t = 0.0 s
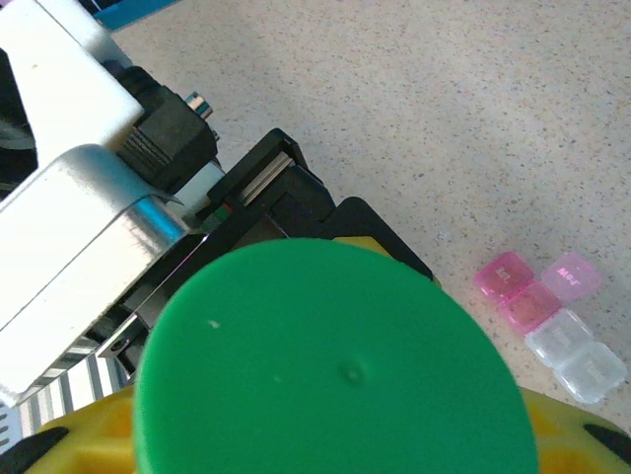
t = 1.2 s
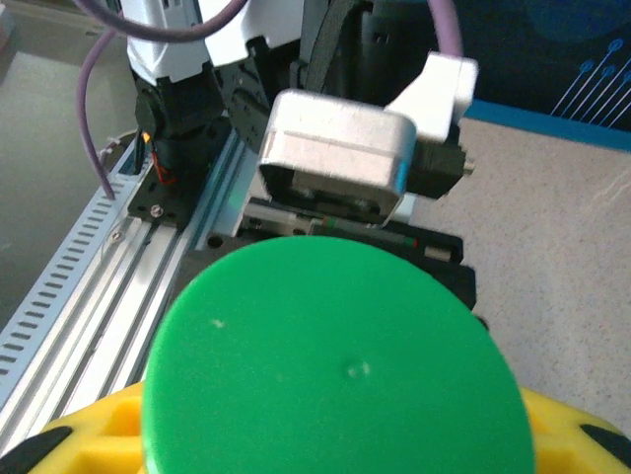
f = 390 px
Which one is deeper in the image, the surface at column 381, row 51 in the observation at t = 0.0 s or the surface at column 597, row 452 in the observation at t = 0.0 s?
the surface at column 381, row 51 in the observation at t = 0.0 s
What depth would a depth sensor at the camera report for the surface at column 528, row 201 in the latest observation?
55.5 centimetres
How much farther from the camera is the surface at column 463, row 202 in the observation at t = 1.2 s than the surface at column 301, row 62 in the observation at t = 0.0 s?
9.1 centimetres
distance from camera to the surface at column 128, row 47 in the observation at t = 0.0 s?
50.2 centimetres
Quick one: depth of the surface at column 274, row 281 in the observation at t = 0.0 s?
5.9 centimetres
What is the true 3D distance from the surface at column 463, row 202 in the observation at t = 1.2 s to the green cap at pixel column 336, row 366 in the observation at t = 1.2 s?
52.9 centimetres
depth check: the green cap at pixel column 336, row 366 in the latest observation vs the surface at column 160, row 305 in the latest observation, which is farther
the surface at column 160, row 305 in the latest observation
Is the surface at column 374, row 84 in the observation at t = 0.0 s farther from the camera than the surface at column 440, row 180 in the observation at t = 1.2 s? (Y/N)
Y
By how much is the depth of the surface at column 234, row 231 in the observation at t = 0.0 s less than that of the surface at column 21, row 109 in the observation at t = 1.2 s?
39.8 centimetres
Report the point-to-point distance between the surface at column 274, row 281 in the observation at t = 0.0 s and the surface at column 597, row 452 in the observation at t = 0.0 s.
5.7 centimetres
